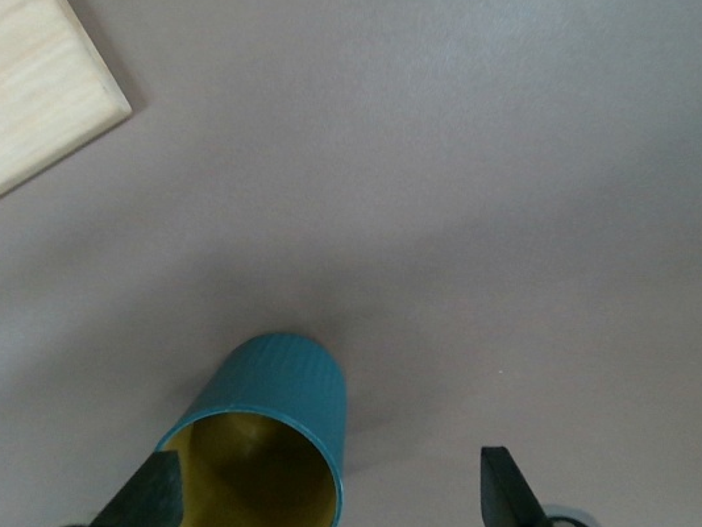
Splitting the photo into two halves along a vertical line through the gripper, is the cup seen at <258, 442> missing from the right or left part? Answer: right
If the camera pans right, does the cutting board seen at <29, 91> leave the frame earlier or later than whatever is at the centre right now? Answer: earlier
